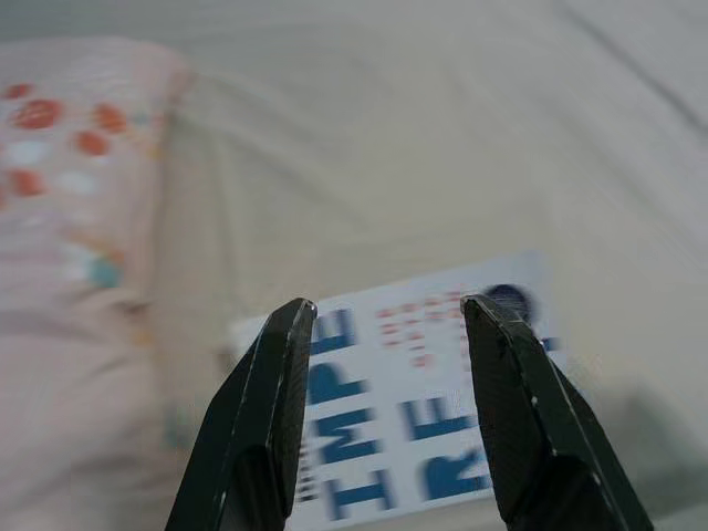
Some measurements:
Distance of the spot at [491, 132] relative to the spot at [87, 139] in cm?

Roughly 36.7 centimeters.

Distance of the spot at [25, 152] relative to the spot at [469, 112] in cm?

Roughly 39.4 centimeters.

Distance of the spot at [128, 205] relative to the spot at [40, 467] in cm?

Roughly 20.7 centimeters.

